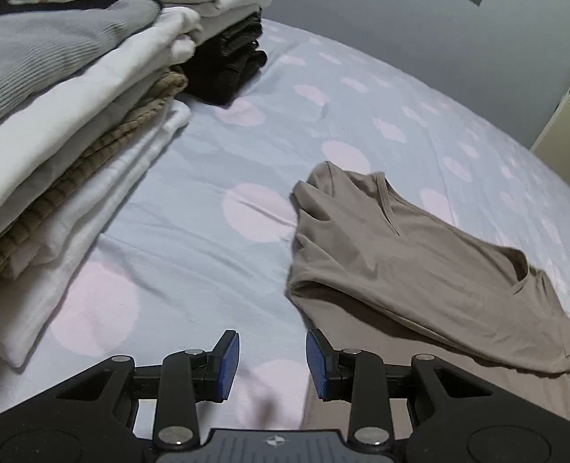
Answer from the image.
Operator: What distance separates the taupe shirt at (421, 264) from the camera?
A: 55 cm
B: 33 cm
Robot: B
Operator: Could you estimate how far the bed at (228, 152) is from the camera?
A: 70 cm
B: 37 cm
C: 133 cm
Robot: B
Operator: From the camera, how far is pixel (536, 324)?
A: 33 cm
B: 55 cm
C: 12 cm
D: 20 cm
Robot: A
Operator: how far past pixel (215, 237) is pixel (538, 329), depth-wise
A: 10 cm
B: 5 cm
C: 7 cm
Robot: B
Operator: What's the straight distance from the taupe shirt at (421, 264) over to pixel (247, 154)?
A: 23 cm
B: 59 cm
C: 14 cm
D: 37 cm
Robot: A
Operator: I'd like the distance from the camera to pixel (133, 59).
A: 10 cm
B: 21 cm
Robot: B
